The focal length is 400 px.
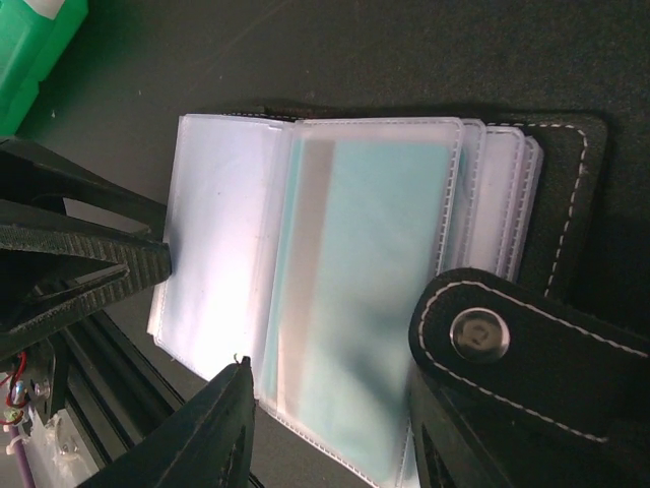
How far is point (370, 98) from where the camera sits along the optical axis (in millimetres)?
118

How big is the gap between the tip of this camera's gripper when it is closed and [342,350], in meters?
0.02

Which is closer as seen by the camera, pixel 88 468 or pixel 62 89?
pixel 88 468

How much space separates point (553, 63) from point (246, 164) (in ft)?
0.31

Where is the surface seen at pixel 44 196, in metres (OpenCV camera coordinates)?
(-0.120, -0.021, 0.170)

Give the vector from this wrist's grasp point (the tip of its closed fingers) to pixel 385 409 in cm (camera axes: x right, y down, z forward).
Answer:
(1.4, 1.0, 0.9)

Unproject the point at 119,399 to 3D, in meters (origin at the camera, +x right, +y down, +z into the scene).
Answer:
(-0.121, 0.092, 0.237)

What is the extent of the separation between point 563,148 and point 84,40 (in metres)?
0.31

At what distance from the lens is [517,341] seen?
71 millimetres

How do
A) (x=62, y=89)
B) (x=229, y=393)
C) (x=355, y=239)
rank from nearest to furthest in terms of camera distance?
(x=229, y=393) < (x=355, y=239) < (x=62, y=89)

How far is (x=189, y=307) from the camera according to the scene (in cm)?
16.0

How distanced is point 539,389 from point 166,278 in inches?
5.39

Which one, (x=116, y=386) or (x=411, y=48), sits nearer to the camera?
(x=411, y=48)

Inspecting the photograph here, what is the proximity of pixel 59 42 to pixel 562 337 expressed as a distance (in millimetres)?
344

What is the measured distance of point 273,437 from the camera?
0.479ft

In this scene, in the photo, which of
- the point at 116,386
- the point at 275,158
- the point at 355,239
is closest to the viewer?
the point at 355,239

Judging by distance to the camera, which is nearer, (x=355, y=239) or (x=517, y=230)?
(x=517, y=230)

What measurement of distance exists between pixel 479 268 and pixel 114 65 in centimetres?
25.0

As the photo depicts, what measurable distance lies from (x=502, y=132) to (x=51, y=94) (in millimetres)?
370

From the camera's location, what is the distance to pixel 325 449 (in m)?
0.12

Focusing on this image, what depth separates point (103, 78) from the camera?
0.25 m

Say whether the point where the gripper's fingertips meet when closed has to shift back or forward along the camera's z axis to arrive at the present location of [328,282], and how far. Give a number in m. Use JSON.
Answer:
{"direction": "forward", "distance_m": 0.020}

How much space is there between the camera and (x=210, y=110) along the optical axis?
173 mm

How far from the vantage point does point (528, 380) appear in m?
0.07

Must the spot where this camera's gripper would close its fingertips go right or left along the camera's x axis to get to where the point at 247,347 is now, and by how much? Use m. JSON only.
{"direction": "left", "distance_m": 0.028}

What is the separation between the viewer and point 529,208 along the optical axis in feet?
0.28

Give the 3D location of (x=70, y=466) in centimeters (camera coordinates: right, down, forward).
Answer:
(-17.9, 15.8, 28.1)
